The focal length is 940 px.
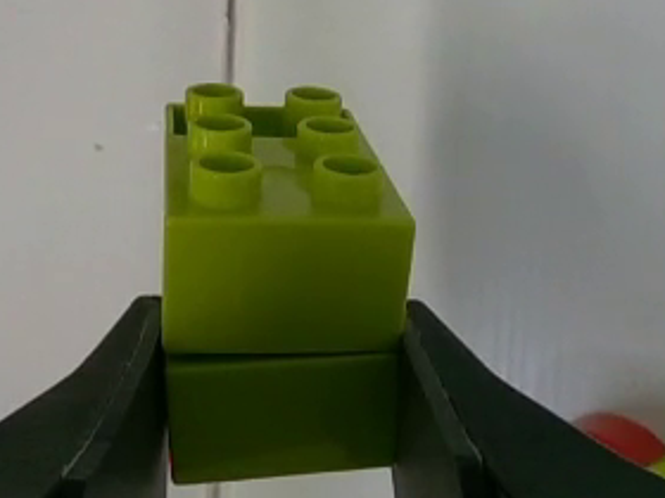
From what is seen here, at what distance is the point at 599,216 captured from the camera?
26.6 cm

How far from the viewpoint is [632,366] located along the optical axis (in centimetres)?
26.0

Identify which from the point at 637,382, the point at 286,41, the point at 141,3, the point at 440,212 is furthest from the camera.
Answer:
the point at 141,3

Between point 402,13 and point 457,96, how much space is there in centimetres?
3.4

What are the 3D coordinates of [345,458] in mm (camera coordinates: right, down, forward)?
(2, 29, 133)

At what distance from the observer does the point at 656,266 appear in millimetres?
258

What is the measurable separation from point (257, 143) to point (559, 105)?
0.15 m

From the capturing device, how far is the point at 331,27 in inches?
12.30

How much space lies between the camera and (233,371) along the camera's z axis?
0.403 feet

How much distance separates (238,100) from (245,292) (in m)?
0.04

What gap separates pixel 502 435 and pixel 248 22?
0.861 ft

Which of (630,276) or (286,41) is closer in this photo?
(630,276)

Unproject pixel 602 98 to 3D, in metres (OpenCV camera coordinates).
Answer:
(0.077, -0.043, 0.266)

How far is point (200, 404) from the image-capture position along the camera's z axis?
12.4 centimetres

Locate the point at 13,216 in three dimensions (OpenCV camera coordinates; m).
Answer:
(-0.133, -0.014, 0.385)

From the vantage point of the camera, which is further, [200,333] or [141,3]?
[141,3]

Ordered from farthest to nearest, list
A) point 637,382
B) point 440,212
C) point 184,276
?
point 440,212, point 637,382, point 184,276

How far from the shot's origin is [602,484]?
0.08 meters

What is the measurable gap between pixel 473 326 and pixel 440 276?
18 millimetres

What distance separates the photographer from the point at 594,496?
0.07 m

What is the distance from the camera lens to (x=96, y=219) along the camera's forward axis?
1.183 ft

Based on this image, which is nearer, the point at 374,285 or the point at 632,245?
the point at 374,285

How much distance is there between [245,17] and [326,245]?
230 millimetres
